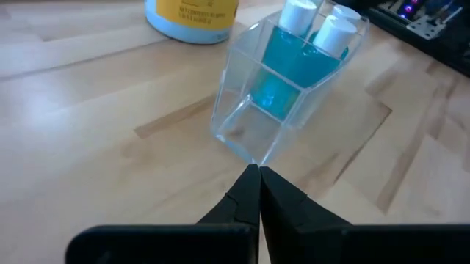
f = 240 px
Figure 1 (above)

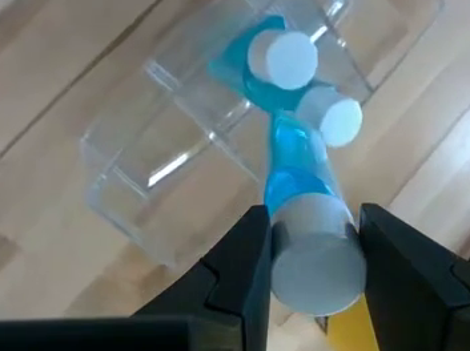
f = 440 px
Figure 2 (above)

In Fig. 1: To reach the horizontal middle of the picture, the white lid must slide left.
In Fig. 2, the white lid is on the right.
